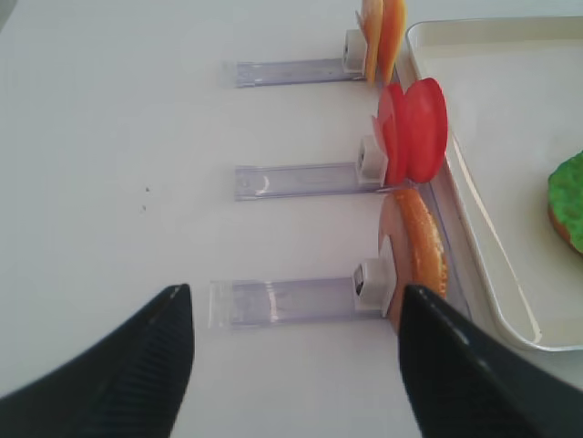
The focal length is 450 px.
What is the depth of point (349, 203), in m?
0.38
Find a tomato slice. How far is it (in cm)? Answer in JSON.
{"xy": [425, 113], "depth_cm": 33.0}
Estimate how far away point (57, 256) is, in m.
0.36
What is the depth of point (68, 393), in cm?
6.9
